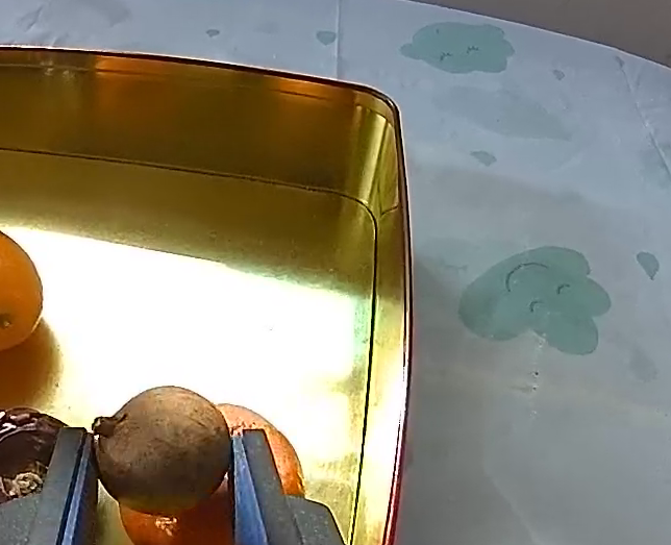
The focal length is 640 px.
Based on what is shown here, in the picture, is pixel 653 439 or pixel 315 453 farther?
pixel 653 439

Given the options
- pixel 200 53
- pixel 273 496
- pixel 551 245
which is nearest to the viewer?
pixel 273 496

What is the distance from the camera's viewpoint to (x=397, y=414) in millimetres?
127

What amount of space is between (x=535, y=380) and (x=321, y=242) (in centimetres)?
8.7

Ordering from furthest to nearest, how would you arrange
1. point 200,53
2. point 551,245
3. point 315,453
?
1. point 200,53
2. point 551,245
3. point 315,453

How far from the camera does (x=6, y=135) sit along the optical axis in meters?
0.227

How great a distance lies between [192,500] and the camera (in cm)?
10.6

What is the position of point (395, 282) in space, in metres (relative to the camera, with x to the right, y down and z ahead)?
(0.015, 0.003, 0.161)

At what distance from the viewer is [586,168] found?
0.289 m

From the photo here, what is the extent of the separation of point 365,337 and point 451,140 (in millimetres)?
122

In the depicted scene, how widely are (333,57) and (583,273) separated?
166 mm

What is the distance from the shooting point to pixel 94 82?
0.210 m

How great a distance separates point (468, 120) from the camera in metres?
0.296

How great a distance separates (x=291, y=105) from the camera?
0.698ft

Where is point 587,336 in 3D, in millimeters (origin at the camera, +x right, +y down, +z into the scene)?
(91, 21, 217)

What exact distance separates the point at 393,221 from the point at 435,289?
4.8 cm

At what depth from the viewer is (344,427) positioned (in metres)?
0.176

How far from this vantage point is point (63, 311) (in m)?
0.186

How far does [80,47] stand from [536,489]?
289 mm

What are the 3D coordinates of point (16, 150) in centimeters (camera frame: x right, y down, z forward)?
(-12.7, -5.1, 23.2)

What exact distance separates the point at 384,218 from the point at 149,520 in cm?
11.2

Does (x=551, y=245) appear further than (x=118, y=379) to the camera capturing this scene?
Yes

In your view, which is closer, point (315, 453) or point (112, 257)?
point (315, 453)
